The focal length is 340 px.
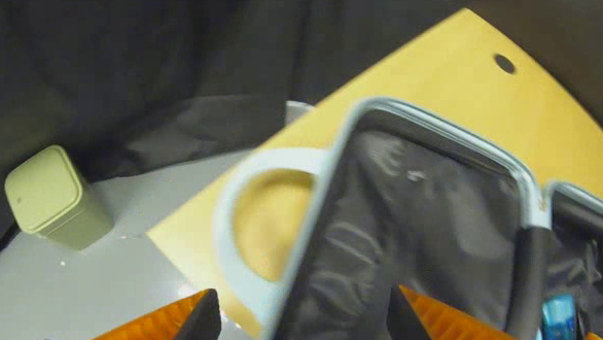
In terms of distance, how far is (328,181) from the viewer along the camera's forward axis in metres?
0.232

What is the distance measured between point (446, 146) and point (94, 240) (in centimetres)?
90.8

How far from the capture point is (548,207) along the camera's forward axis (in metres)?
0.262

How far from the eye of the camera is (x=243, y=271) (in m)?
0.196

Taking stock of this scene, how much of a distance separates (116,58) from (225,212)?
0.478 metres

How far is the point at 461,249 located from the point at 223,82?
0.723 meters

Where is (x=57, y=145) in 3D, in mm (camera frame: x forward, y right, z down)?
(608, -566, -60)

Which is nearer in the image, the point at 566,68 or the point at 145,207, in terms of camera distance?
the point at 566,68

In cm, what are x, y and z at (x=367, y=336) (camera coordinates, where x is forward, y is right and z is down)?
(19.8, 4.5, 13.0)

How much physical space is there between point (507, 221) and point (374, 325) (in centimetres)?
17.4

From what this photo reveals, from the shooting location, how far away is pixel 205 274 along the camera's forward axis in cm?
23.6

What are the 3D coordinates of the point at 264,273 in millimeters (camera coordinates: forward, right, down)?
(248, -29, 93)

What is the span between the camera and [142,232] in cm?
83.4

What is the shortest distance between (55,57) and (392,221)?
52.9 cm

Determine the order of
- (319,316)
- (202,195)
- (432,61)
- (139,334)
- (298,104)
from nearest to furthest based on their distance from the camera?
(139,334)
(319,316)
(202,195)
(432,61)
(298,104)

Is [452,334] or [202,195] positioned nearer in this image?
[452,334]

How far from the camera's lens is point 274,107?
95.3cm

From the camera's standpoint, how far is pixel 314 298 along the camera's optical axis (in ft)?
0.671

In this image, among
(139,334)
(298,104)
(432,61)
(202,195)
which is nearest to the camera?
(139,334)

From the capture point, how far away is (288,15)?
0.711 meters

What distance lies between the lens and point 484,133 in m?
0.394

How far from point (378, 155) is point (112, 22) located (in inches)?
18.36

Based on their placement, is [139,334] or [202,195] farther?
[202,195]
